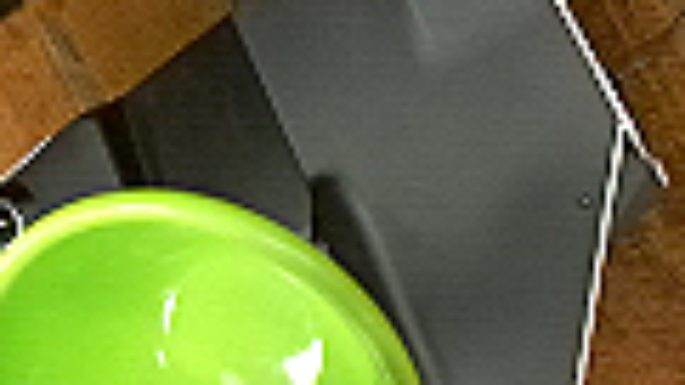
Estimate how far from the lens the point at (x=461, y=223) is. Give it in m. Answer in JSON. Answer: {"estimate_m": 0.393}
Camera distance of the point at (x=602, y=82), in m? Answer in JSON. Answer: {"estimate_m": 0.362}
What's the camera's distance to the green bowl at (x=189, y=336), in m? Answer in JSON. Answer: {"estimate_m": 0.153}
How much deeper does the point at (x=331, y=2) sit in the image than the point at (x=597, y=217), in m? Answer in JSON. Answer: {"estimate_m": 0.059}
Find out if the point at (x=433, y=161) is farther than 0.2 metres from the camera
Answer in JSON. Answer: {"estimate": true}
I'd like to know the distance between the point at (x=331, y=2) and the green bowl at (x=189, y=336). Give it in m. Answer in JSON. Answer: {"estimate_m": 0.337}
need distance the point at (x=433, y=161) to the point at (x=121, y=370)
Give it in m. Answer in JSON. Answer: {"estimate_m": 0.297}
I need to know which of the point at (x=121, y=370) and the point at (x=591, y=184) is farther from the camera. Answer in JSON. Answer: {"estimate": "point at (x=591, y=184)"}
